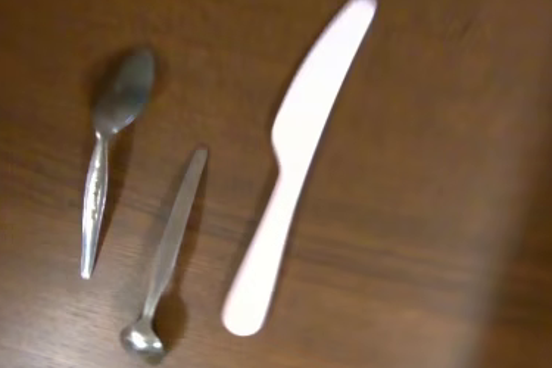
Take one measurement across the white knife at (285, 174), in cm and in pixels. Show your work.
Real size ~ 17.1 cm
Edge pixels: (229, 332), (347, 2)
Size in pixels = sqrt((347 - 229)**2 + (332 - 2)**2) = 350 px
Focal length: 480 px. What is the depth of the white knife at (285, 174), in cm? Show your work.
Distance from the camera = focal length * real size / size in pixels = 480 * 17.1 / 350 = 23.5 cm
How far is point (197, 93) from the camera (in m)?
0.23
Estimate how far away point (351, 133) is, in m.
0.22
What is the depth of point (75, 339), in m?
0.29
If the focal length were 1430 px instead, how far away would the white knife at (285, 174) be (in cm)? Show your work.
Distance from the camera = focal length * real size / size in pixels = 1430 * 17.1 / 350 = 69.9 cm
